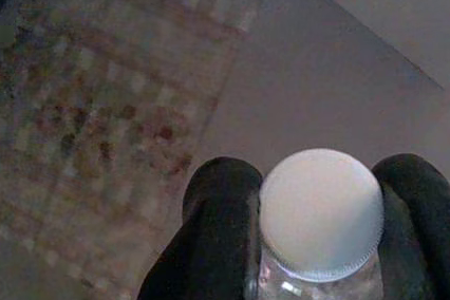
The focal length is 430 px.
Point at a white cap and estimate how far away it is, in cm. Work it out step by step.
Location: (320, 197)
Edges: (321, 149), (321, 281)
Size in the image = 281 - 149 = 132 px
Real size: about 2.7 cm
Depth = focal length * real size / size in the image = 430 * 2.7 / 132 = 8.8 cm
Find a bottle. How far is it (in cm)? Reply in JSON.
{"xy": [320, 219], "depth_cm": 8.5}
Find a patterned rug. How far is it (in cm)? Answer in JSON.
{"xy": [137, 12], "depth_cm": 70.5}
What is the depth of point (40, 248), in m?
0.735
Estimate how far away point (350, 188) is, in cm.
8.7
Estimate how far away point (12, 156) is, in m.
0.740
